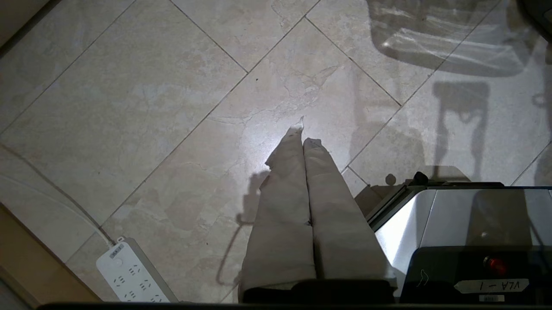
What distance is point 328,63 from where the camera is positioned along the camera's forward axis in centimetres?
71.7

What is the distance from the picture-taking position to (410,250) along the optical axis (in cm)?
44.8

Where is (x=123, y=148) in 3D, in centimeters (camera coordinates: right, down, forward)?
(-38.4, -2.2, 70.8)

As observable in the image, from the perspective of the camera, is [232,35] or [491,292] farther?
[232,35]

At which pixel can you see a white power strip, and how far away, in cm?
(129, 275), 67.2 cm

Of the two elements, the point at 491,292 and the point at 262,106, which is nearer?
the point at 491,292

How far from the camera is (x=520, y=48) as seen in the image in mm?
723

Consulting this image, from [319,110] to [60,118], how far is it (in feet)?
2.158

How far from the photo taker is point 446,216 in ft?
1.470

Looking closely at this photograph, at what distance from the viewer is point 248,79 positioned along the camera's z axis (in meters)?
0.713

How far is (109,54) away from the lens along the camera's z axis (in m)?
0.715

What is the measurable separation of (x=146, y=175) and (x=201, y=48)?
348 millimetres

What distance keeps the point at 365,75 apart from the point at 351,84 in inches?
1.66

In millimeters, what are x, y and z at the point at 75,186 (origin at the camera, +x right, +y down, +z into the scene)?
(-506, 73, 708)

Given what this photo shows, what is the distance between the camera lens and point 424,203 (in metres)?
0.447

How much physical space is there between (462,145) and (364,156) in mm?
253

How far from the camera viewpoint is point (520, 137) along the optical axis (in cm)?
71.2
